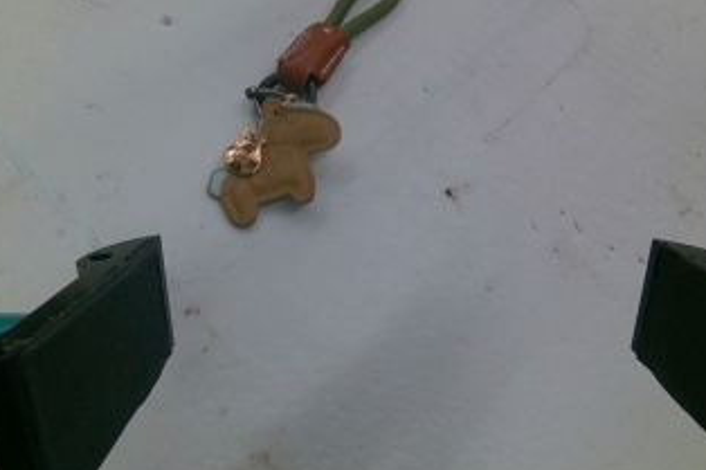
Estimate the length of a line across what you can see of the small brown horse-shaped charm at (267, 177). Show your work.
Real size ≈ 5.6 cm
Endpoints: (246, 226), (302, 101)
Size in the image = √((302 − 246)² + (226 − 101)²) = 137 px
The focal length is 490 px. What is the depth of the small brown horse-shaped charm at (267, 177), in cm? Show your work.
Depth = focal length × real size / size in the image = 490 × 5.6 / 137 = 20.0 cm
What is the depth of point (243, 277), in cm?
17.9
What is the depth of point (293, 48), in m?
0.22
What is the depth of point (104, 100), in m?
0.20
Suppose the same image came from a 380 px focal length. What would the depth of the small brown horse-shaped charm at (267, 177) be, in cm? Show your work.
Depth = focal length × real size / size in the image = 380 × 5.6 / 137 = 15.5 cm
